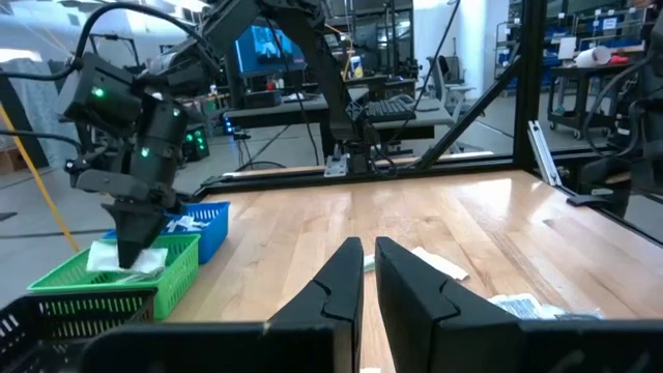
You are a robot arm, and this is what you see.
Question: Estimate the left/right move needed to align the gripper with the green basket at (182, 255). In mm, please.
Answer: left by 190

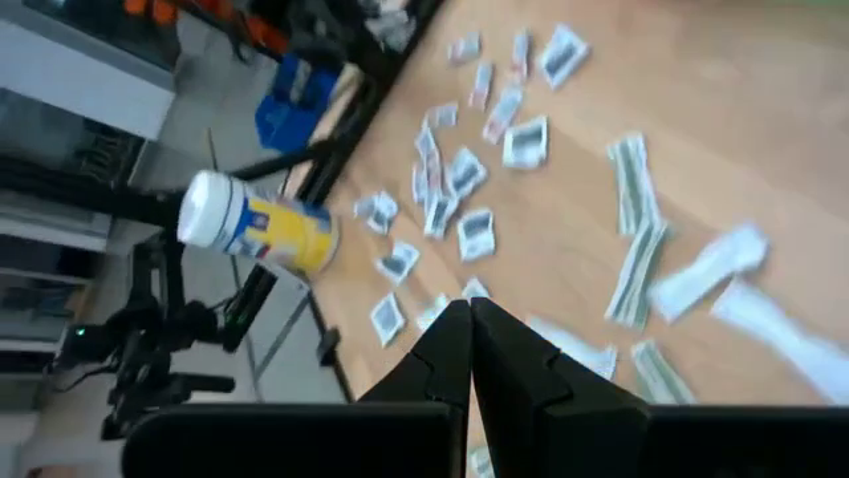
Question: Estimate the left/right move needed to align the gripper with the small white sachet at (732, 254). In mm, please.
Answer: right by 207

